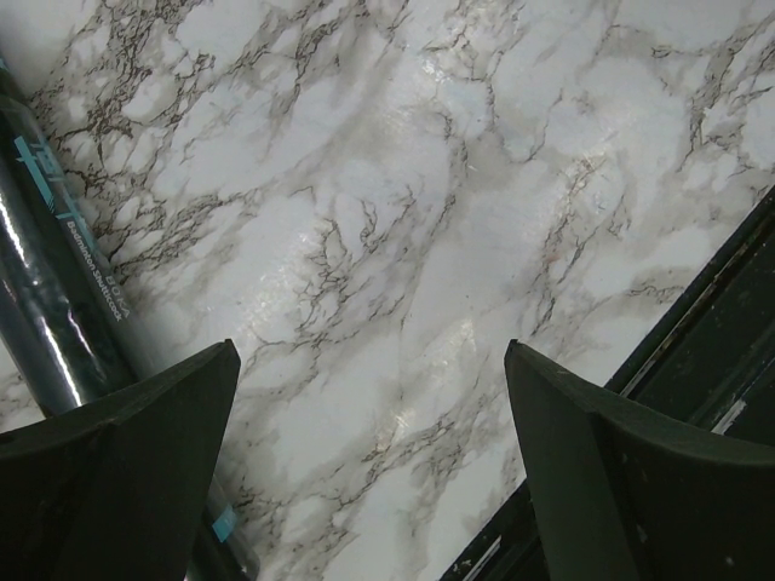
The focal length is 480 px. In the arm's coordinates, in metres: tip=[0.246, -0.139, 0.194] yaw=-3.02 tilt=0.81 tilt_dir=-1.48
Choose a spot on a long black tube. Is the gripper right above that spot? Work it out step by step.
Long black tube: at (70, 332)
Where the gripper would land: (372, 307)
Gap right in the picture ≈ -0.168 m
Gap up in the picture ≈ -0.009 m
Picture right, in the arm's axes = (cos(yaw), sin(yaw)) = (cos(-3.02), sin(-3.02)) = (-0.993, -0.121)
Picture up, in the arm's axes = (-sin(yaw), cos(yaw)) = (0.121, -0.993)
Move = gap right · picture right + gap up · picture up = -0.168 · (-0.993, -0.121) + (-0.009) · (0.121, -0.993) = (0.166, 0.029) m
Goal = tip + move = (0.246, -0.139) + (0.166, 0.029) = (0.412, -0.110) m
Distance to move = √(0.166² + 0.029²) = 0.169 m
Lined up (within 0.02 m)? 0.169 ≥ 0.02, so no
